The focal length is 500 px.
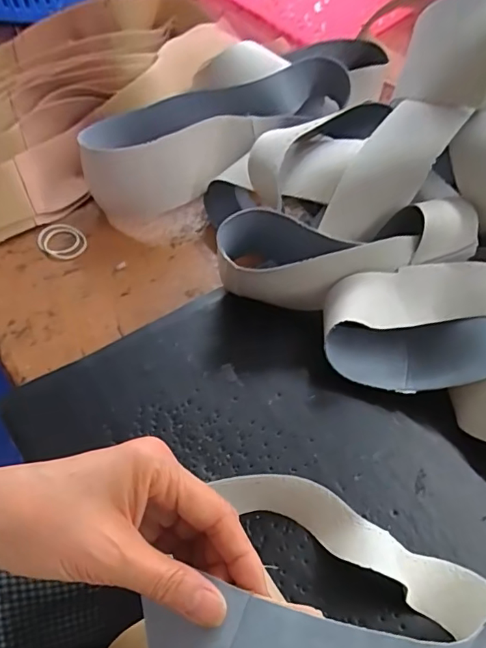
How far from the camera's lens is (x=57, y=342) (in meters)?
0.450

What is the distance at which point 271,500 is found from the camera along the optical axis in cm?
33.5

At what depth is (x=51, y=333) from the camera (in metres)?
0.456

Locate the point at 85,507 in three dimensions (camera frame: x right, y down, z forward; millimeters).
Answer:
(-68, 81, 197)

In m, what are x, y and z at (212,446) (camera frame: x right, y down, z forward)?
(-0.025, 0.102, 0.378)

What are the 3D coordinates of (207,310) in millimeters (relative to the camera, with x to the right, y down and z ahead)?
(-33, -1, 461)

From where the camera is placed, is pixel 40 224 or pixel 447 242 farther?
pixel 40 224

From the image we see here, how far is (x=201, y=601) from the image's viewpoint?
19.6 centimetres

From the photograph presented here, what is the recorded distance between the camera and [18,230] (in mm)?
523

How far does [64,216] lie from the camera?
539mm

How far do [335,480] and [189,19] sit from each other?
22.27 inches

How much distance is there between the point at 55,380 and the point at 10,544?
0.754 ft

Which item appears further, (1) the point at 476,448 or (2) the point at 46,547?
(1) the point at 476,448

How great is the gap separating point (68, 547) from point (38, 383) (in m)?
0.242

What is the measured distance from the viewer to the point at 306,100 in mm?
594

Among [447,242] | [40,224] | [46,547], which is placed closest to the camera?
[46,547]

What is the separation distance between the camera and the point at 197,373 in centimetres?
42.2

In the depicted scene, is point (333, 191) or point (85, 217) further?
point (85, 217)

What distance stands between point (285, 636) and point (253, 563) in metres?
0.034

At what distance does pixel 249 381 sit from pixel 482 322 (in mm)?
187

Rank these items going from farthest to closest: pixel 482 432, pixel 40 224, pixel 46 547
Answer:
pixel 40 224 > pixel 482 432 > pixel 46 547

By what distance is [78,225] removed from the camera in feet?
1.785

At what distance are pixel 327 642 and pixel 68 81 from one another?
560 millimetres
